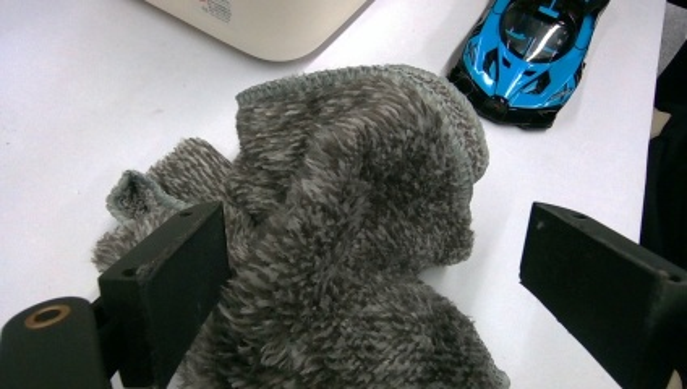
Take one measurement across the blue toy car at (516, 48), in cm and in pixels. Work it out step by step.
Real span ≈ 6.5 cm
Edges: (471, 32), (581, 72)
Span in the image = √((581 - 471)² + (72 - 32)²) = 117 px
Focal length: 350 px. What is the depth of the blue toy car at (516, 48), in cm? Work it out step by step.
Depth = focal length × real span / span in the image = 350 × 6.5 / 117 = 19.4 cm
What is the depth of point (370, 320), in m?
0.090
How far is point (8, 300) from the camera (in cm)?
14.4
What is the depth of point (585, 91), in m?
0.222
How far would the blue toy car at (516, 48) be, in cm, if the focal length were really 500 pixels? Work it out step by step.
Depth = focal length × real span / span in the image = 500 × 6.5 / 117 = 27.8 cm
